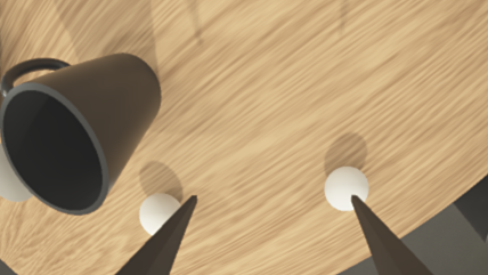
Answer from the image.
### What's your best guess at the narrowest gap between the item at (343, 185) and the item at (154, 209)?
5 in

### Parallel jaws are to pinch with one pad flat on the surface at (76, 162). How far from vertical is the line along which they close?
87 deg

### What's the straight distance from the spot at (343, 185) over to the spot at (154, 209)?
6 in

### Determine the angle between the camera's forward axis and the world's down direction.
27 deg

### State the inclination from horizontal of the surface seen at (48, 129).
87 deg

